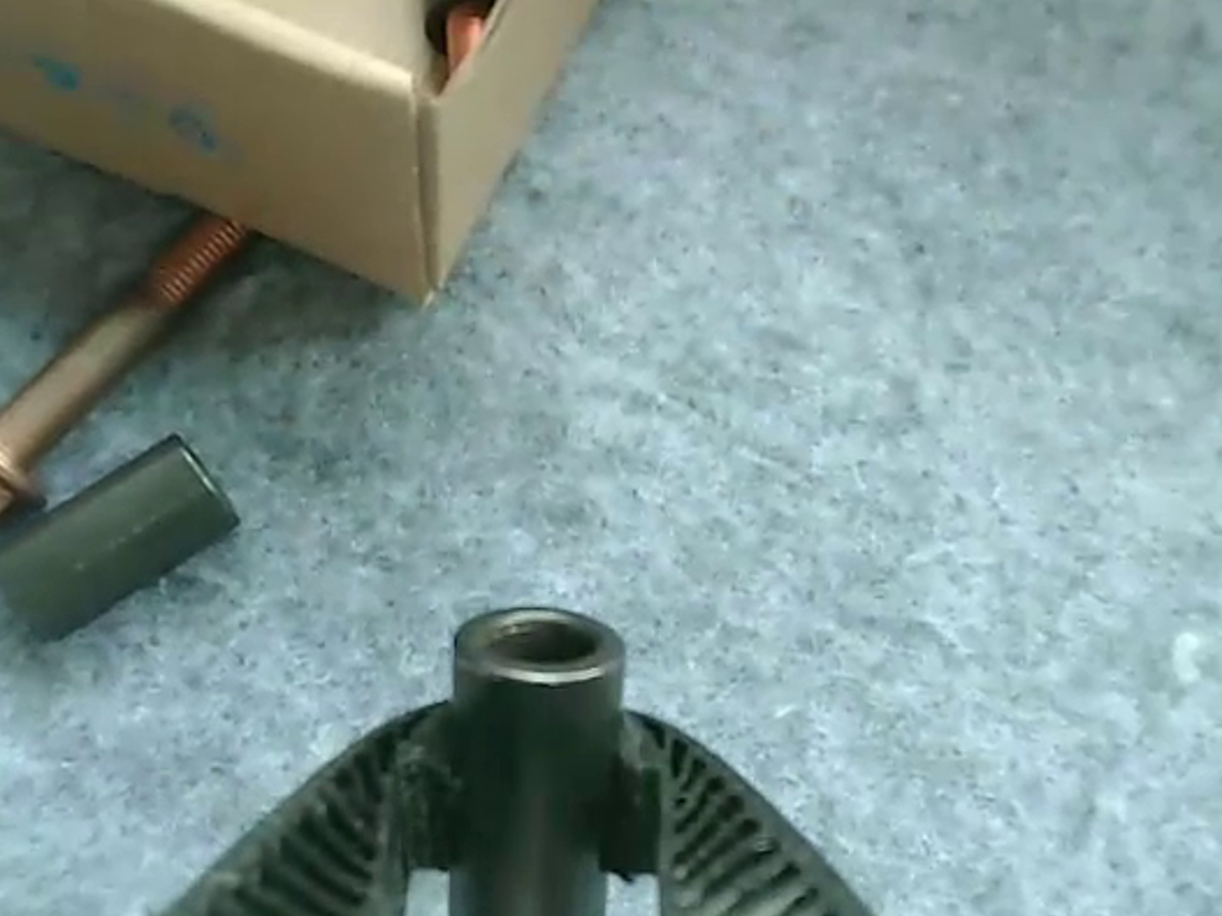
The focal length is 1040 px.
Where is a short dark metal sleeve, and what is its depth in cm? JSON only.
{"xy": [534, 715], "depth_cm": 10.5}
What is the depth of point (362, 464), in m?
0.182
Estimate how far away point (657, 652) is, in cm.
17.7
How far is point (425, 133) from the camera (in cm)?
14.2
